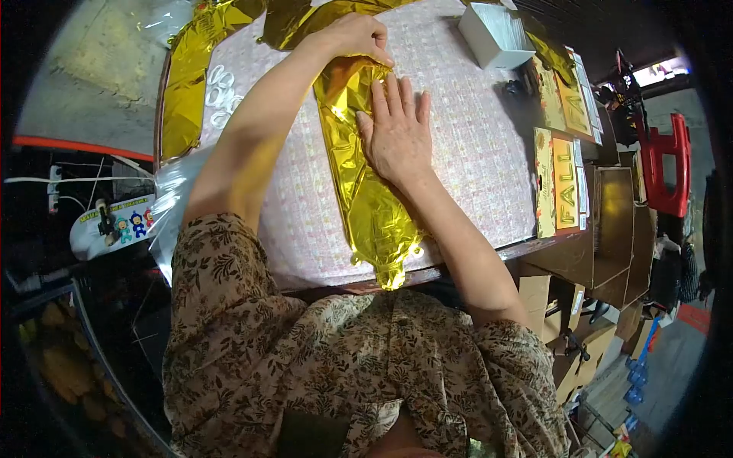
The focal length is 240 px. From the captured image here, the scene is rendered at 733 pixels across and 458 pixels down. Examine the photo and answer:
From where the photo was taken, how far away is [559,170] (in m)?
0.314

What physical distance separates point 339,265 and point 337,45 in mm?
309

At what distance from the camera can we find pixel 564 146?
30.4 centimetres

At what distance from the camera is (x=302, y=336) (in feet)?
0.672

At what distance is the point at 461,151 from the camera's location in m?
0.332

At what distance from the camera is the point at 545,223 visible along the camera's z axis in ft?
1.070

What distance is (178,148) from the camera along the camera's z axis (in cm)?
33.1

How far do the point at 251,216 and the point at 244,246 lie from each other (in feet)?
0.137

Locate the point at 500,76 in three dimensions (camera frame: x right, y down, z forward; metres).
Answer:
(0.259, -0.285, 0.314)

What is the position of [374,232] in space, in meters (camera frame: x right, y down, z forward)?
(0.019, 0.007, 0.345)

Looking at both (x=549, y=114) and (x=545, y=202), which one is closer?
(x=549, y=114)

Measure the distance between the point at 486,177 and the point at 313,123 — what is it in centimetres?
28.7

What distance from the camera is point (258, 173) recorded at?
0.672 ft

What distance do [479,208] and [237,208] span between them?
33.2 cm

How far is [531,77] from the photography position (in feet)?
0.935

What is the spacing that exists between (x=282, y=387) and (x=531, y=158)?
481 mm

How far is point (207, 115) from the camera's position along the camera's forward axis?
32.4 cm

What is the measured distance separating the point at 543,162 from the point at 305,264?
17.43 inches

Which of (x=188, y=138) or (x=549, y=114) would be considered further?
(x=188, y=138)

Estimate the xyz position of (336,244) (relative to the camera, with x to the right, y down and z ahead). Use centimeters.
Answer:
(-3.7, 2.4, 34.8)
